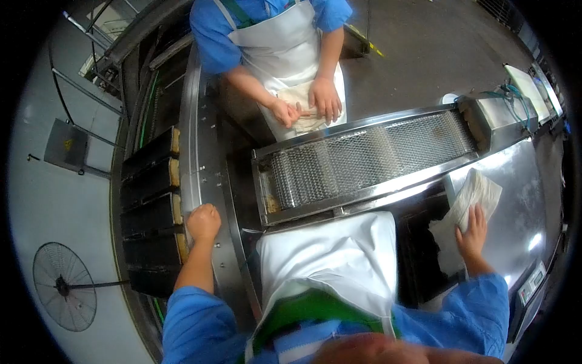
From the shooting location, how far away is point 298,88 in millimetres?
614

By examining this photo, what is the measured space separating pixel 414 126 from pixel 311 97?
354 millimetres

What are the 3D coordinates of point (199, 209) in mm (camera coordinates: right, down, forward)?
(-235, 71, 437)

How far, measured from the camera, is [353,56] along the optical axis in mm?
1374

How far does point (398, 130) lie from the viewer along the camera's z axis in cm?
44.4

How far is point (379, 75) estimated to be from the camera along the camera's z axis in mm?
1345

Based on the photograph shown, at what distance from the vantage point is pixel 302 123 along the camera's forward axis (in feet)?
2.07

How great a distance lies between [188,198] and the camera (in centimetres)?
46.8

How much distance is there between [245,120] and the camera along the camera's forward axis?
36.47 inches

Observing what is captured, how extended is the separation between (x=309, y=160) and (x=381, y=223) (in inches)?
12.73

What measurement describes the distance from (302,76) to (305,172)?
365 mm

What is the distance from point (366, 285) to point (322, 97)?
1.912ft

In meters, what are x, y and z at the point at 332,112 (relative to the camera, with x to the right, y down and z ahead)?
(0.142, -0.239, 0.594)

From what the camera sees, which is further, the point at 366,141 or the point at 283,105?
the point at 283,105

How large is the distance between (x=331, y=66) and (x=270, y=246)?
25.49 inches

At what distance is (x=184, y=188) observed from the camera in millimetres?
474

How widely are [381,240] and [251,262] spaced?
29.58 inches

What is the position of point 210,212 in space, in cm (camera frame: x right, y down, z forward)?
(-20.7, 7.7, 44.7)

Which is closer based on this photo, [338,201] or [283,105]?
[338,201]

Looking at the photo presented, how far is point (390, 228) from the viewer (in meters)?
0.54
